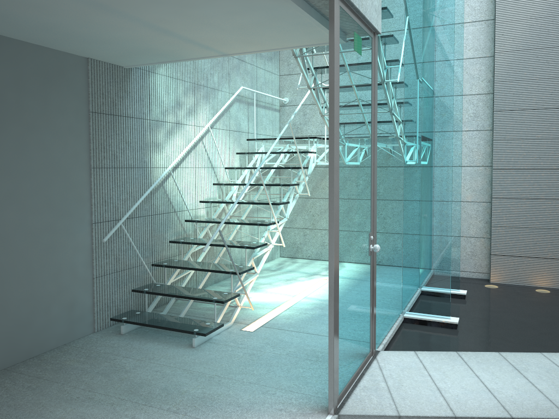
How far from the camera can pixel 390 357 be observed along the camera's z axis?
308 centimetres

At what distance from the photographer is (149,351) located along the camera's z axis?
3.20 metres

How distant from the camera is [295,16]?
253 cm

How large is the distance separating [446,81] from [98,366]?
3.19 m

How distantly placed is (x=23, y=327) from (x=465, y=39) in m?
5.11

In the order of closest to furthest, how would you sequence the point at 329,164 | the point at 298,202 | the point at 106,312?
the point at 329,164
the point at 106,312
the point at 298,202

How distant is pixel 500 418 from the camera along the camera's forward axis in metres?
2.34

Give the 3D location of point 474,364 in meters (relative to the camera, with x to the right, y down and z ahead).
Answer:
(1.19, 1.05, 2.96)

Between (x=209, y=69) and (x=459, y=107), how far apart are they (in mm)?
2472

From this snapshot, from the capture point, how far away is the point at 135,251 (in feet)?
12.9

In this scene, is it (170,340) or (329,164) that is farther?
(170,340)

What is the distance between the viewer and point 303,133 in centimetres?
630

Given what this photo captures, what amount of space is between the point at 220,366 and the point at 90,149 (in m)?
1.80

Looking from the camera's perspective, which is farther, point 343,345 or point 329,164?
point 343,345

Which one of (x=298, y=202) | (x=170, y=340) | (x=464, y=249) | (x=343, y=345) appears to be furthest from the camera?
(x=298, y=202)

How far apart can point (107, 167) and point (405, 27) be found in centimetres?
258

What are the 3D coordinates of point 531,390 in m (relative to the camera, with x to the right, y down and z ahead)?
(1.36, 1.07, 2.62)

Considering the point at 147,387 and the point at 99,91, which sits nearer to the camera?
the point at 147,387

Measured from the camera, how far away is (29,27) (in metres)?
2.71

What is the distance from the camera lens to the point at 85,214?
3476mm

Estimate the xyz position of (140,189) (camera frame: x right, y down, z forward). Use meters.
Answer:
(-1.15, -0.03, 3.99)

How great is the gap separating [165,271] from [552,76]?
427 centimetres

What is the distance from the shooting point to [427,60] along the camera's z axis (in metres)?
3.82
